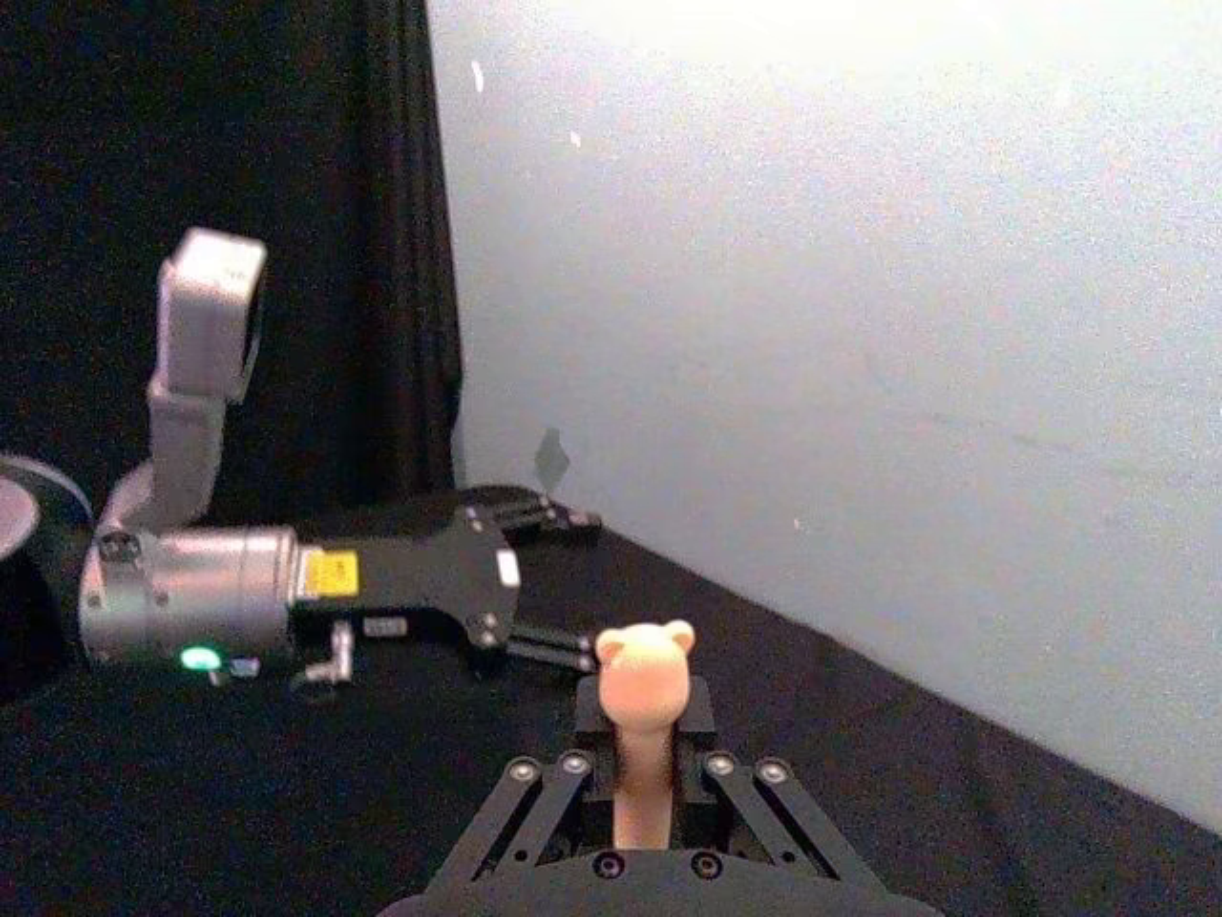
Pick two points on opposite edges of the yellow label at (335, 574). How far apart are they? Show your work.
True size: about 2.1 cm
Edge pixels: (306, 574), (358, 574)
Size in the image = 358 - 306 = 52 px
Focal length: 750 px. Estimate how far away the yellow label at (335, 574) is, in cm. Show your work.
Depth = focal length * true size / size in the image = 750 * 2.1 / 52 = 30.3 cm
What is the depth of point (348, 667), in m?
0.303
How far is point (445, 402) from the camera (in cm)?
97.4
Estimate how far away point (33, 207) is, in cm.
74.7
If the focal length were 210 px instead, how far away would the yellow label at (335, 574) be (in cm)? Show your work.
Depth = focal length * true size / size in the image = 210 * 2.1 / 52 = 8.5 cm
